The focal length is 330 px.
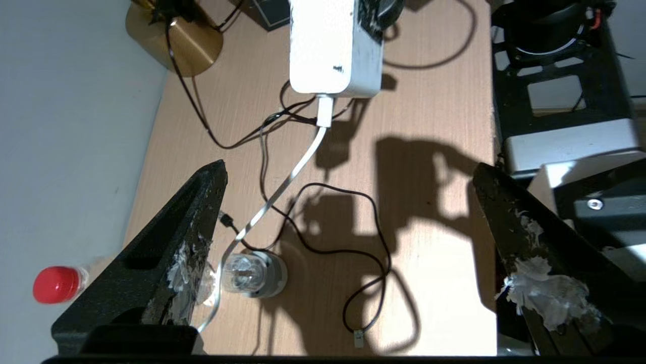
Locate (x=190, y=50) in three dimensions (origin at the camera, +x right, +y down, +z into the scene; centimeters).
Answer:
(-24.0, -24.8, 59.1)

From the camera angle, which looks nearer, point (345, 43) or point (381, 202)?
point (345, 43)

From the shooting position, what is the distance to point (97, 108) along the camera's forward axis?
21.24 inches

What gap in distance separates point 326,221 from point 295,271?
83mm

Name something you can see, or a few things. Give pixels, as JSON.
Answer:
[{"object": "looping black USB cable", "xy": [353, 248]}, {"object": "round white-and-clear plug", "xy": [252, 273]}, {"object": "thin white cord", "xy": [303, 162]}]

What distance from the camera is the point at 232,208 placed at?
1.740 ft

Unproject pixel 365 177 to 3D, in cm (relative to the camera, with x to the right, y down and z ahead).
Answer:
(6.1, -1.3, 46.8)

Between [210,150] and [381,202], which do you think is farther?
[210,150]

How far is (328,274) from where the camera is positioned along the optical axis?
453mm

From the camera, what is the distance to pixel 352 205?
0.465 meters

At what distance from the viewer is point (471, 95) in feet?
1.474

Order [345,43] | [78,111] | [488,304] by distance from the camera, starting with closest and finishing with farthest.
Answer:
[345,43] < [488,304] < [78,111]

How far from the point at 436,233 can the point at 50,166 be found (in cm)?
55.7

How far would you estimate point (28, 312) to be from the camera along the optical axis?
45.5 cm

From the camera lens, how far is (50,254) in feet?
1.567

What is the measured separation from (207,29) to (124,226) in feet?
1.289

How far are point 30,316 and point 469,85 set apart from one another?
69.5 centimetres

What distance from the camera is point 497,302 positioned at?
38.3 centimetres
